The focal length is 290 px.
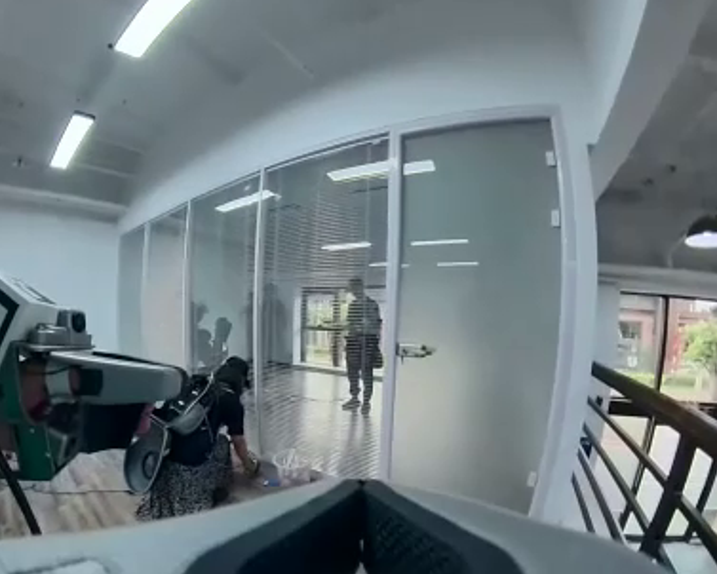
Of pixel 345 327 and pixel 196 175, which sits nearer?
pixel 345 327

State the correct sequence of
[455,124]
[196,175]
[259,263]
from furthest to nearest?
[196,175] → [259,263] → [455,124]

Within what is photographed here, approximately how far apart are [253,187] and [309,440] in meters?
1.958

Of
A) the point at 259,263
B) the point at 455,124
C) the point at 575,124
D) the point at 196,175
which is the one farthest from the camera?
the point at 196,175

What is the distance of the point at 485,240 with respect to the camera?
4.650 ft

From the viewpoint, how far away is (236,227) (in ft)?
7.454

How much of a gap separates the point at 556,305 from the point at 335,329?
1234mm

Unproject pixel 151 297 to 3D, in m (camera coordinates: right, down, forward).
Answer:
(-2.410, 0.055, 2.971)

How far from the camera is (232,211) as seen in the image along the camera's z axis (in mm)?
2313

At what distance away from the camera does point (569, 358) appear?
113.5cm

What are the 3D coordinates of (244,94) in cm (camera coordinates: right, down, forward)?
(-105.3, -182.9, 242.6)

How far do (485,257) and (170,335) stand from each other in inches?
117.65

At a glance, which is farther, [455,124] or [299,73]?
[299,73]

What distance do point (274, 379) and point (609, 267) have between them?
4.222 metres

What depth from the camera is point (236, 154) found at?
235.1 centimetres

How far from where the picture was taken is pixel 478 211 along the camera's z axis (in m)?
1.447

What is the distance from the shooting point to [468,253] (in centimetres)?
145.2

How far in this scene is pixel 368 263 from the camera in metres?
1.698

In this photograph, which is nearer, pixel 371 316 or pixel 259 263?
pixel 371 316

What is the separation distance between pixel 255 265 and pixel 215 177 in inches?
41.45

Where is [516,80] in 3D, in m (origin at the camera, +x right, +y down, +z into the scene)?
(0.851, -1.176, 1.348)

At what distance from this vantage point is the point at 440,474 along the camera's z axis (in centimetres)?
138.7

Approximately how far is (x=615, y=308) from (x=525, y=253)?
3342mm
